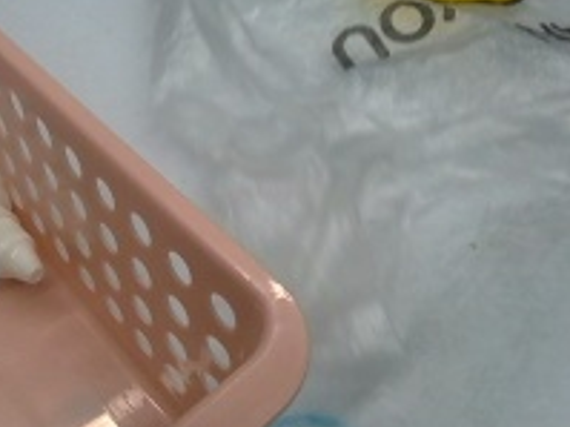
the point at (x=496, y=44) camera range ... 35.6 cm
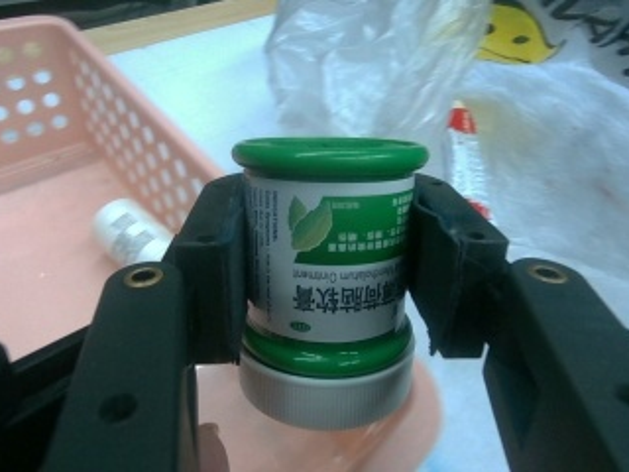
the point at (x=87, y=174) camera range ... 27.4 cm
